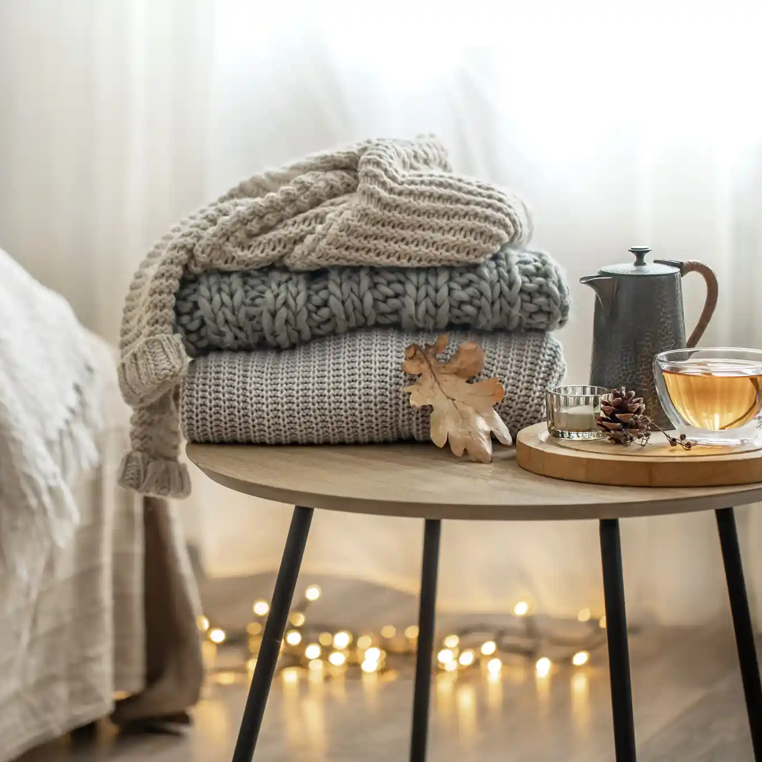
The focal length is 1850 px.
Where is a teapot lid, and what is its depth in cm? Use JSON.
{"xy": [639, 266], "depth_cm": 161.1}
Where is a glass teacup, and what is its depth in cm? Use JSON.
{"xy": [723, 393], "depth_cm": 150.7}
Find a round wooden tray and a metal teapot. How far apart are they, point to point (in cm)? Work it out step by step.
Round wooden tray: pixel (665, 460), depth ≈ 146.1 cm
Metal teapot: pixel (642, 322), depth ≈ 160.2 cm
Offset in the image plane ≈ 11.4 cm
Depth offset = 160.2 - 146.1 = 14.1 cm
Straight-line distance = √(offset in the image plane² + depth offset²) = √(11.4² + 14.1²) = 18.1 cm
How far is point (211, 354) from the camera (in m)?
1.671
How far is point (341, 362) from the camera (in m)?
1.645
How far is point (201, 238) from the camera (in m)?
1.671
